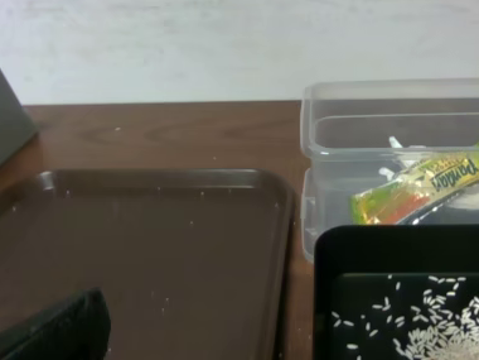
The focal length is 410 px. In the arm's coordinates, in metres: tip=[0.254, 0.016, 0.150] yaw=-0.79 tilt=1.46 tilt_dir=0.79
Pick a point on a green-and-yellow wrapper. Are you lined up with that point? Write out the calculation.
Green-and-yellow wrapper: pixel (438, 177)
Going straight down, the gripper lands: below the image
Error right in the image ~ 0.107 m
Error up in the image ~ 0.235 m
Image right, in the arm's axes = (cos(yaw), sin(yaw)) = (cos(-0.79), sin(-0.79)) = (0.704, -0.710)
Image up, in the arm's axes = (-sin(yaw), cos(yaw)) = (0.710, 0.704)
Move = error right * image right + error up * image up = 0.107 * (0.704, -0.710) + 0.235 * (0.710, 0.704) = (0.242, 0.089) m
New position = tip + move = (0.254, 0.016) + (0.242, 0.089) = (0.496, 0.105) m
Distance to move = sqrt(0.242**2 + 0.089**2) = 0.258 m
Lined up (within 0.02 m)? 0.258 >= 0.02, so no
